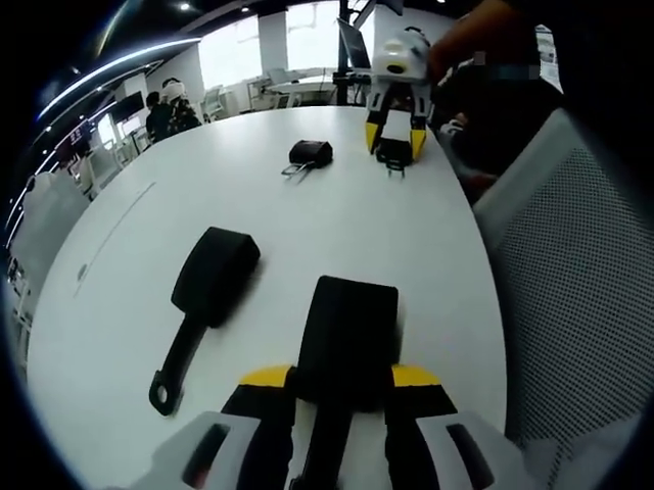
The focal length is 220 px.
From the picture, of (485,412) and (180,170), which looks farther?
(180,170)

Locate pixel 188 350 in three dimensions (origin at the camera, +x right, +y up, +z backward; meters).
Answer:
(-0.111, -0.067, -0.123)

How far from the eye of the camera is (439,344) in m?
0.129

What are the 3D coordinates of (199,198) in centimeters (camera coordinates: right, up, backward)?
(-18.9, 8.5, -24.4)

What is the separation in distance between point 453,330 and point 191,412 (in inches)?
7.78

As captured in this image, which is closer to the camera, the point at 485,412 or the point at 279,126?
the point at 485,412

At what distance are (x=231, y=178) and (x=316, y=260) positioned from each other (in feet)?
0.674

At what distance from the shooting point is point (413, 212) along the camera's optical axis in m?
0.210

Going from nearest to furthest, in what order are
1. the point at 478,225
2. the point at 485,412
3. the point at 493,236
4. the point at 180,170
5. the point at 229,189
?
the point at 485,412 < the point at 493,236 < the point at 478,225 < the point at 229,189 < the point at 180,170

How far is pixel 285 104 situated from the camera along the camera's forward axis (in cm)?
171.3

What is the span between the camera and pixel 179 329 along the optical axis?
0.420 feet

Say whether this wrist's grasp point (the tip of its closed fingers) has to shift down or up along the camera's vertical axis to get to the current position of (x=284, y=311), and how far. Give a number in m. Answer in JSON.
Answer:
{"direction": "up", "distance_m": 0.022}

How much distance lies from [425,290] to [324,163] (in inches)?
8.30

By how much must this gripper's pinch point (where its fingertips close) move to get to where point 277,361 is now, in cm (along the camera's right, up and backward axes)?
(-4.3, -0.7, -1.0)

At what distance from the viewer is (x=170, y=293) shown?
6.12 inches

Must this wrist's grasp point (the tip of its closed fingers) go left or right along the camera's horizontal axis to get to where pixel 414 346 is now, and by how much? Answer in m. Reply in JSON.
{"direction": "right", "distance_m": 0.048}

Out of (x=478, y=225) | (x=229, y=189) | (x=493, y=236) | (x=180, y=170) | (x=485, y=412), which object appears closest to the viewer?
(x=485, y=412)

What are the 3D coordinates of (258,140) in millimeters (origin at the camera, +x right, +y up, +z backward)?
(-159, 240, -362)

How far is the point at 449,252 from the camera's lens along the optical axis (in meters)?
0.177

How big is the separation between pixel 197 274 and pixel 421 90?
1.167 ft

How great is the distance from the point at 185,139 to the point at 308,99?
1812mm

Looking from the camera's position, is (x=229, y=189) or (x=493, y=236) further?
(x=229, y=189)

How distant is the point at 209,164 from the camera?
1.024 feet

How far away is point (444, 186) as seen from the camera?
0.799 feet

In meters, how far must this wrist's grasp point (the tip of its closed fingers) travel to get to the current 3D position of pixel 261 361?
0.056

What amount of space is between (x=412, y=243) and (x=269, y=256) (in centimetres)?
12.6

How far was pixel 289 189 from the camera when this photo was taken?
0.239 meters
